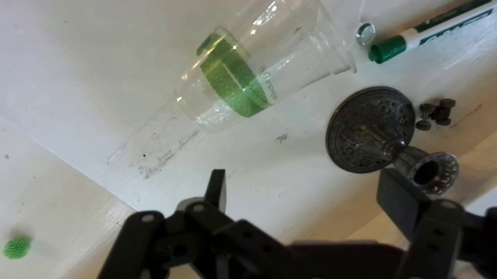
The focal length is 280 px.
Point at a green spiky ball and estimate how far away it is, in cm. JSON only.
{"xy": [16, 248], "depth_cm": 53.5}
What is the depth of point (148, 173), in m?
0.273
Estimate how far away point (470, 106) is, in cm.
29.7
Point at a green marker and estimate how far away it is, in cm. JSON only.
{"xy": [439, 25], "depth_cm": 23.8}
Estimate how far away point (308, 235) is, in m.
0.346
